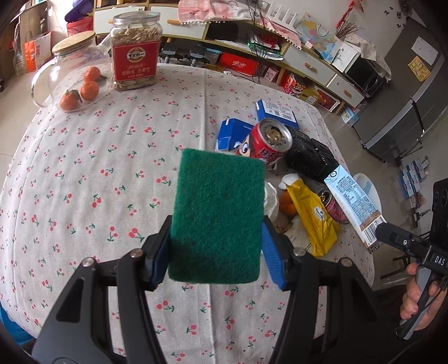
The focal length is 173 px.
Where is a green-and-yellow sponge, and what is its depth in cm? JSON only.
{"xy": [219, 215], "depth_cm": 10.0}
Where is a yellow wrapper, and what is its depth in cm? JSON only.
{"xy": [313, 219], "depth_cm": 21.2}
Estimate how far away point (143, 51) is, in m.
0.22
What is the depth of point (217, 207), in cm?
10.1
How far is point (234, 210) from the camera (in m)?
0.10
